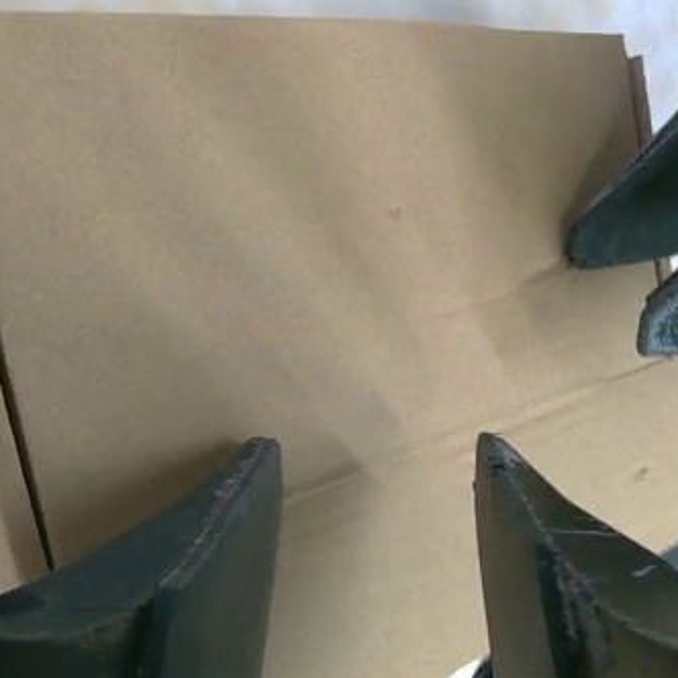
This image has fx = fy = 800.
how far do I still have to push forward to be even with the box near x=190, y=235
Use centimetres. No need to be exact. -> 3 cm
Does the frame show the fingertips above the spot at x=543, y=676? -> Yes
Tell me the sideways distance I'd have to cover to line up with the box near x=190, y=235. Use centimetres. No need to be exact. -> Left: 3 cm
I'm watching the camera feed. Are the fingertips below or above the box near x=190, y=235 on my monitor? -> Below
